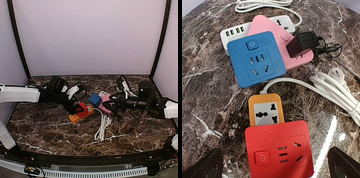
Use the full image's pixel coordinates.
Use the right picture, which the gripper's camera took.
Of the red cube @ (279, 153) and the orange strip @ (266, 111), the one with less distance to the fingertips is the red cube.
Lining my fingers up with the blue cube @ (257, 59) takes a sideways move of 0.023 m left.
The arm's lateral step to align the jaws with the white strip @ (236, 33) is 0.077 m left.
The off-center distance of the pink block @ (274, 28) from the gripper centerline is 0.003 m left.
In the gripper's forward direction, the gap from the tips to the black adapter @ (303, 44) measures 0.122 m.
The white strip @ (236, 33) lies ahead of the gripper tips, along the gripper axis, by 0.191 m.
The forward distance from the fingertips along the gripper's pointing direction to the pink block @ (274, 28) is 0.178 m.
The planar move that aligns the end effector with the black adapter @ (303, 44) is 0.039 m right and 0.076 m up.
